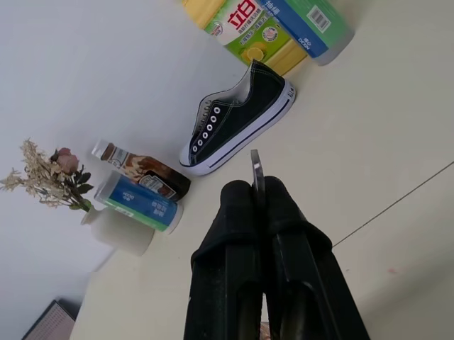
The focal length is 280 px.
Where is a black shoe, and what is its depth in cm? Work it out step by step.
Position in the image: (237, 117)
Edges: (211, 94), (250, 142)
Size in the image = √((250 − 211)² + (142 − 94)²) = 62 px
Physical size ≈ 10.0 cm
Distance = focal length × physical size / size in the image = 280 × 10.0 / 62 = 45.2 cm
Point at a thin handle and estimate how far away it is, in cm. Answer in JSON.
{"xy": [255, 169], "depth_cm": 8.6}
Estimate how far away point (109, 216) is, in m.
0.561
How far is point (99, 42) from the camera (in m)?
0.500
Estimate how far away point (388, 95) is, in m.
0.258
